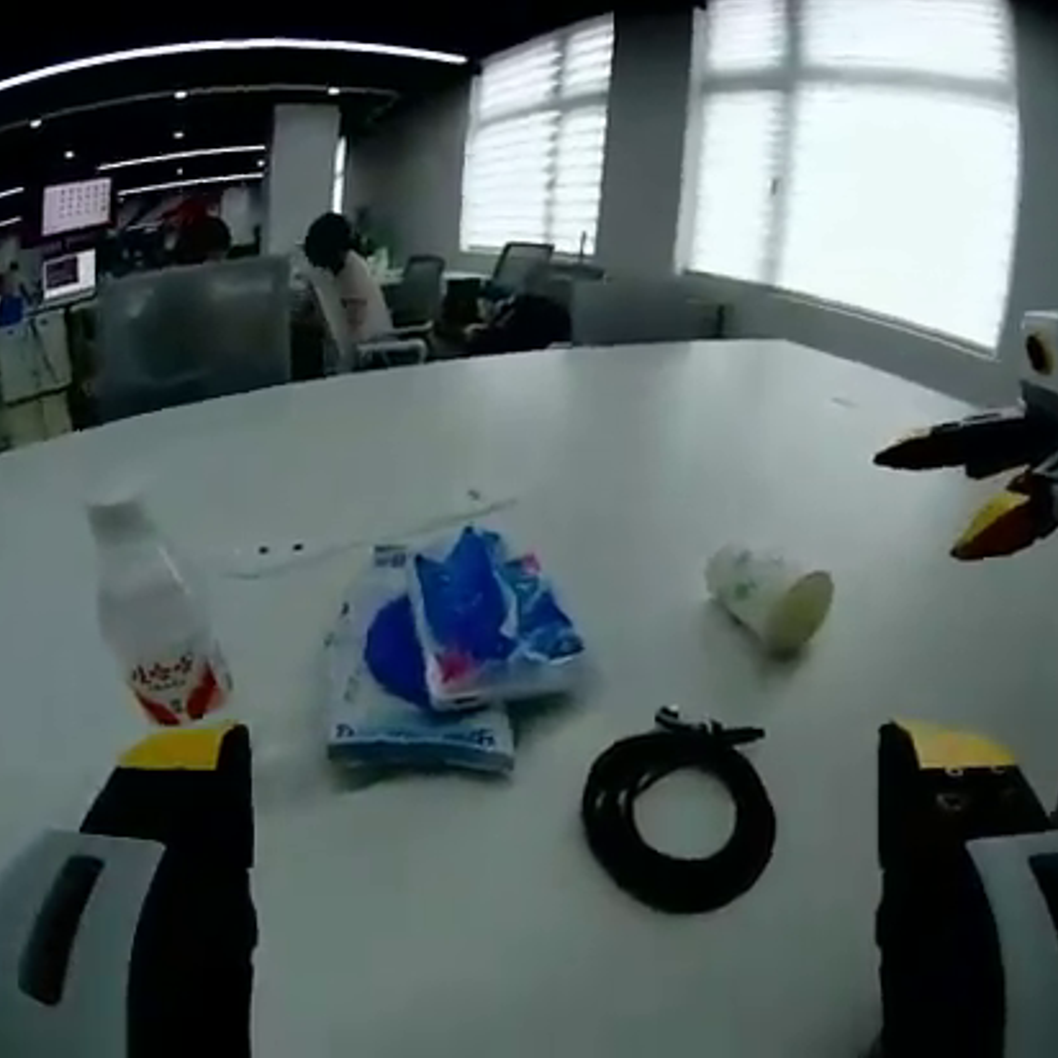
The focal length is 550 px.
- When the blue packet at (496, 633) is moved to the paper cup, does it go right or left in the photo?
= right
- Would you say the paper cup is wider than 2.7cm? True or false?
= True
